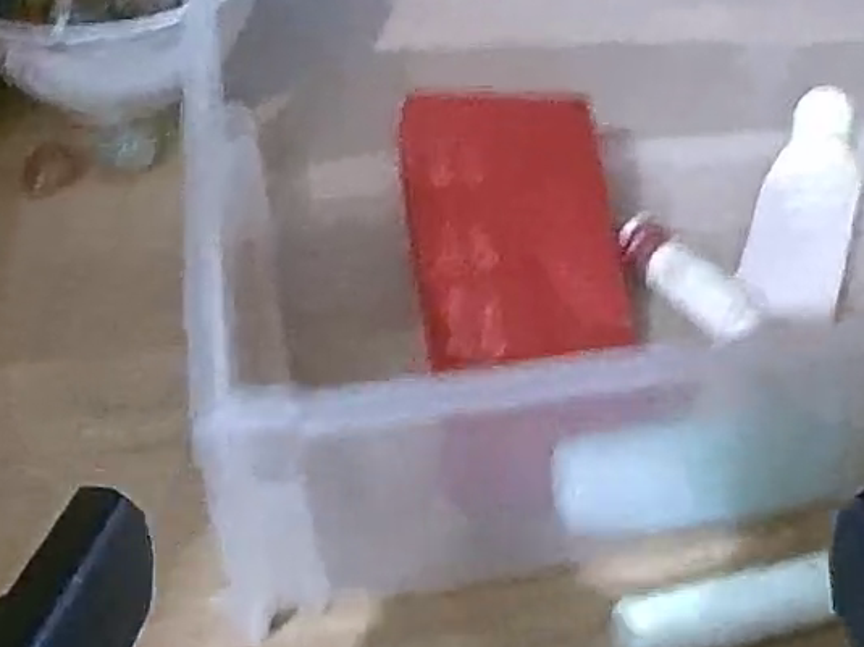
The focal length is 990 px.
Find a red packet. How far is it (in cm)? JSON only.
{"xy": [506, 194], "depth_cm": 26.5}
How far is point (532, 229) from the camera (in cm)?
25.9
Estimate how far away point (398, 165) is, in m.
0.31
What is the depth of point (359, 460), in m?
0.15
